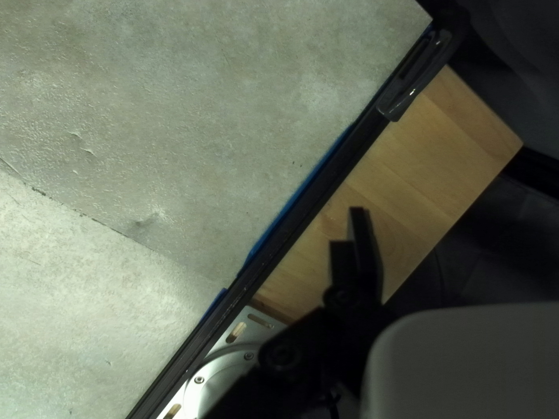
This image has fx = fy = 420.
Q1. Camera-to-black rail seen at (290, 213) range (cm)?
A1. 37.4

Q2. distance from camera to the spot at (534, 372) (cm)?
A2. 6.5

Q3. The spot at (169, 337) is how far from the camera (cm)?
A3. 41.9

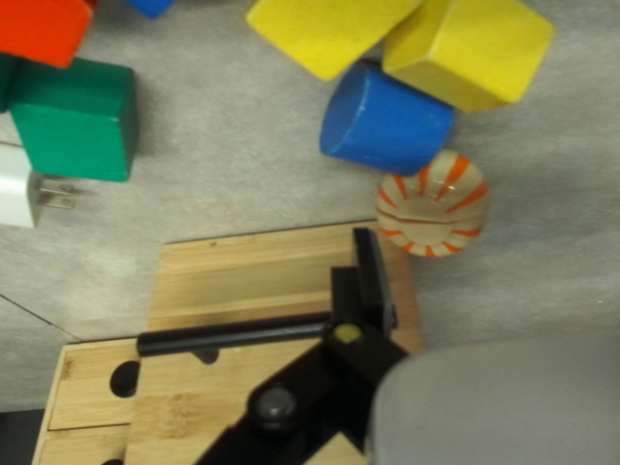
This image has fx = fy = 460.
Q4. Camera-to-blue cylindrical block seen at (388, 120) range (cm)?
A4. 17.5

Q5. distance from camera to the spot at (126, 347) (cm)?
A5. 44.5

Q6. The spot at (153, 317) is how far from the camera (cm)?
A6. 27.6

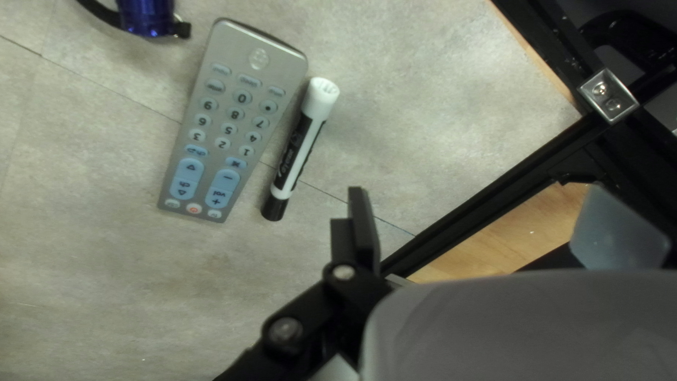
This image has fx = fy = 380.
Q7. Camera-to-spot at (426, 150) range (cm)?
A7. 27.7

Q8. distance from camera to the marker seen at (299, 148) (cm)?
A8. 24.3

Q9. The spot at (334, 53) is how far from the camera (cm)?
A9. 21.7

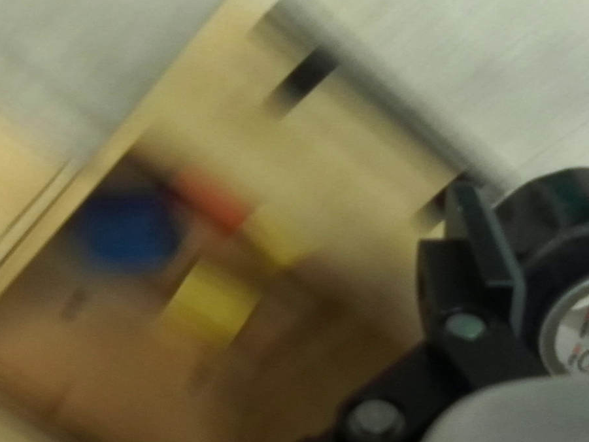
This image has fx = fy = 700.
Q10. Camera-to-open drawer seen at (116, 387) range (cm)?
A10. 38.7

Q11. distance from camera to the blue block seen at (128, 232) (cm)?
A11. 38.8

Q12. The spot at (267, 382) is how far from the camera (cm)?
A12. 41.0

